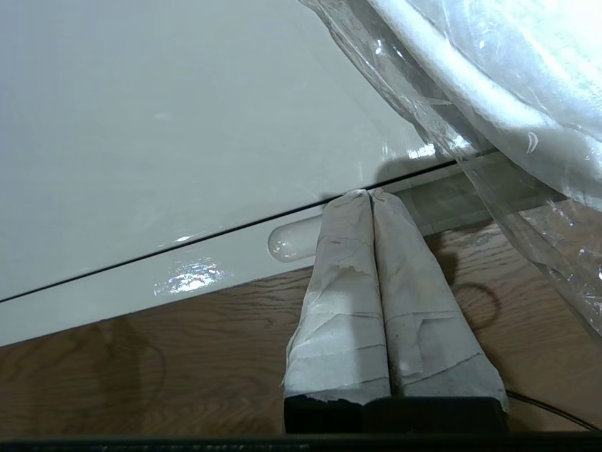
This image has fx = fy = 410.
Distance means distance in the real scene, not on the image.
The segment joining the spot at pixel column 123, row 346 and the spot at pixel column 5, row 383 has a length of 41.2 centimetres.
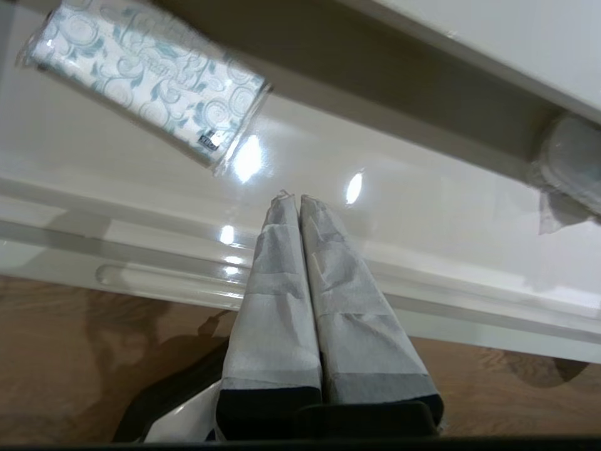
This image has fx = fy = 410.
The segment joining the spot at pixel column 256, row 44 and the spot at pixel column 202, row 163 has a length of 14.4 centimetres.
